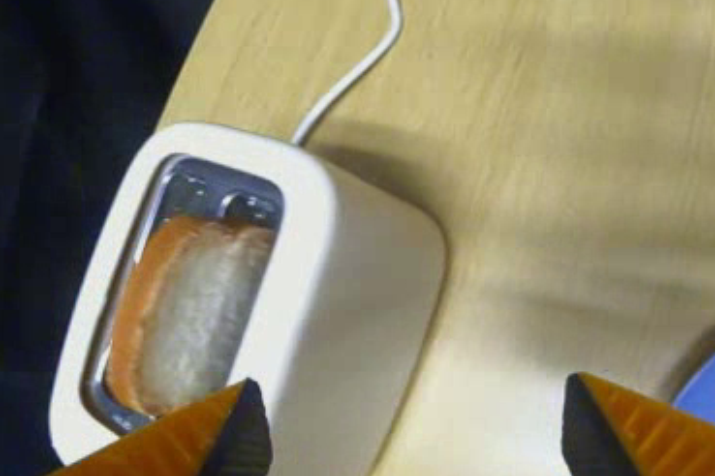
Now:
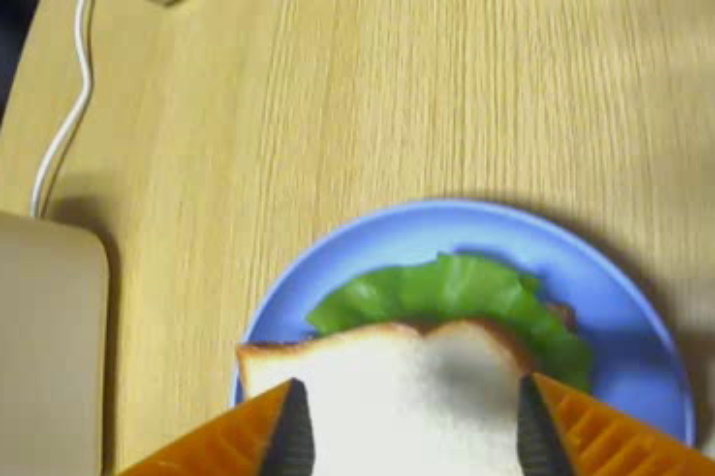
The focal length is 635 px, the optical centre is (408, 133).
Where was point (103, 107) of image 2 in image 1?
[421, 58]
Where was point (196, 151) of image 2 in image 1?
[588, 162]
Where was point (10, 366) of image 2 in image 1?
[361, 379]
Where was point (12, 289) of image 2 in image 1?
[392, 291]
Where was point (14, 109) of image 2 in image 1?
[236, 8]
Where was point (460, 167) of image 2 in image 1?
out of view
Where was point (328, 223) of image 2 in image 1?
out of view
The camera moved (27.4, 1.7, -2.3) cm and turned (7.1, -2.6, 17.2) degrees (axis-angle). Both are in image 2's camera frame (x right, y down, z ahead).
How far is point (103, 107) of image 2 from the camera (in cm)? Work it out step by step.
Same point in image 1: (421, 58)
Lens distortion: too large to triangulate
Depth by eye ≈ 48.2 cm
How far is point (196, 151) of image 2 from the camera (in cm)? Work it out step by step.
Same point in image 1: (588, 162)
Lens distortion: too large to triangulate
Depth by eye ≈ 39.6 cm
